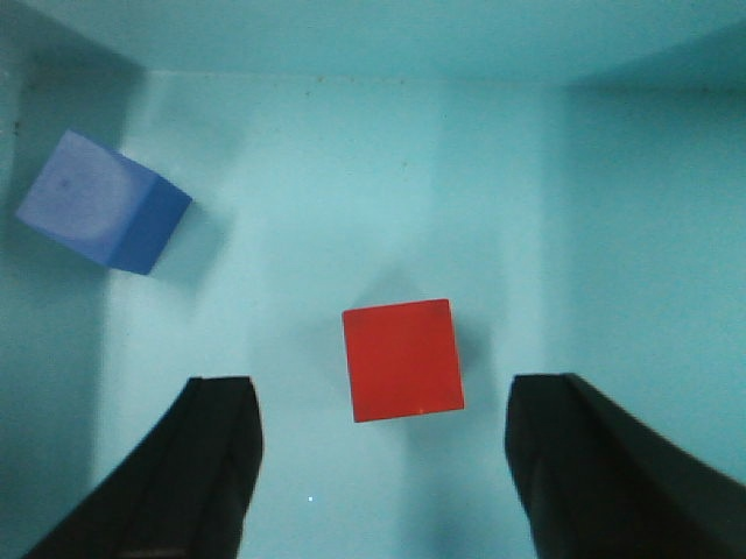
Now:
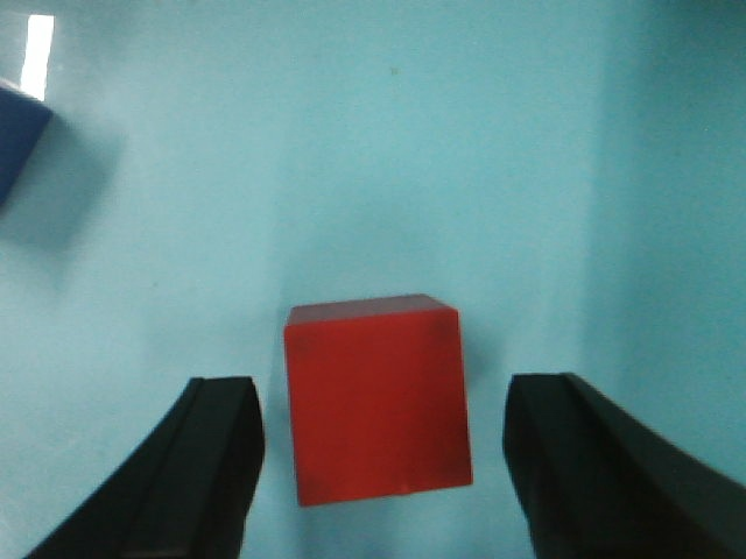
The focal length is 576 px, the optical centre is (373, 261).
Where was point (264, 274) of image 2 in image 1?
[323, 295]
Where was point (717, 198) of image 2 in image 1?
[629, 234]
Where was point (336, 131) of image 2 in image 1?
[368, 202]
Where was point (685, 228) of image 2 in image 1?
[609, 255]
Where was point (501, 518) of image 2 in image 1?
[497, 465]
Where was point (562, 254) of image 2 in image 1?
[524, 275]
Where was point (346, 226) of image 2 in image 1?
[377, 262]
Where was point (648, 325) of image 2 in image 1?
[590, 322]
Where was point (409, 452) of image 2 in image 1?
[422, 387]
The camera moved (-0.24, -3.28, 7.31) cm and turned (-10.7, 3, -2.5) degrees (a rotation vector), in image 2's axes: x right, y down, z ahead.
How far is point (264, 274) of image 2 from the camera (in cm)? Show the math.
In image 1: (323, 295)
Lens distortion: small
With the camera's turn undone = (323, 295) rotated by (10.7, -3, 2.5) degrees = (293, 184)
Shift in y = 184 − 274 = -90 px
Pixels from centre = 184 − 261 = -77 px
Depth = (focal length × move down − pixels from centre × move ahead) ÷ shift = (576 × (-3.28) − (-77) × 7.31) ÷ (-90) = (-1889.28 − (-562.87)) ÷ (-90) = -1326.41 ÷ (-90) = 14.7 cm
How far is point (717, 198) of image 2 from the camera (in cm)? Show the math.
In image 1: (629, 234)
Lens distortion: small
With the camera's turn undone = (629, 234) rotated by (10.7, -3, 2.5) degrees = (603, 137)
Shift in x = 603 − 717 = -114 px
Pixels from centre = 603 − 373 = 230 px
Depth = (focal length × move right − pixels from centre × move ahead) ÷ shift = (576 × (-0.24) − 230 × 7.31) ÷ (-114) = (-138.24 − 1681.3) ÷ (-114) = -1819.54 ÷ (-114) = 16.0 cm
